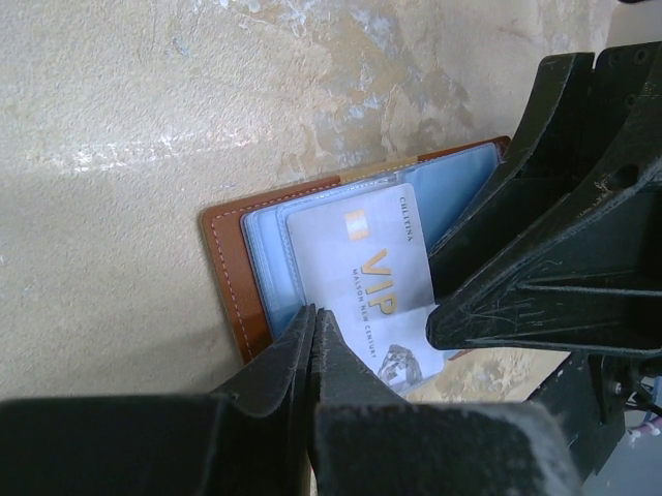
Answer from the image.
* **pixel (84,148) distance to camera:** 113 mm
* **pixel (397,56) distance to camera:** 179 mm
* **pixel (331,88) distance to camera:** 160 mm
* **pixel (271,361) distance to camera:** 94 mm
